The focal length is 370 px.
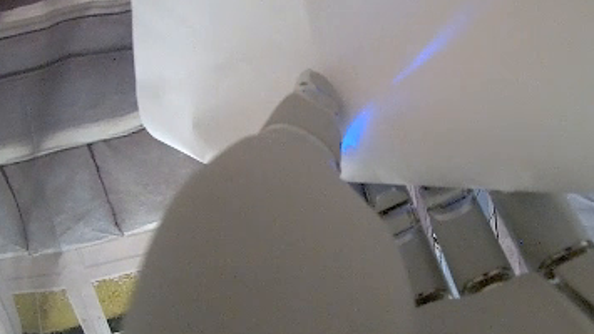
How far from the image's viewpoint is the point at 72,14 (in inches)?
26.46

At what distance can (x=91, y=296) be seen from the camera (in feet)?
2.395

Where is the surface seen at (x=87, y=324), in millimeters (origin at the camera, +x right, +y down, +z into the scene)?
(-363, 265, 738)

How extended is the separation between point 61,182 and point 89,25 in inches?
9.35

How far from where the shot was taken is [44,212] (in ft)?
2.400

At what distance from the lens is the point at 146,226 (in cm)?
70.4

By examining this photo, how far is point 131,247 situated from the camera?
0.713m

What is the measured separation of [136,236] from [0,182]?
251 millimetres

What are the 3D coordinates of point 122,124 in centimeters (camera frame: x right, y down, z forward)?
(-26.7, -5.8, 67.6)

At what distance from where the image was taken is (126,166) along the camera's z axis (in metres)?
0.688

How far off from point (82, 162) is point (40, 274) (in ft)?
0.716

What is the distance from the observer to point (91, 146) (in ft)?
2.257

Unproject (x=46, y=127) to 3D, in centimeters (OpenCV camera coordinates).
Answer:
(-39.2, -5.3, 71.0)

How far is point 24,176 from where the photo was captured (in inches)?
29.40

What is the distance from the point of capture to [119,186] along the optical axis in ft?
2.279
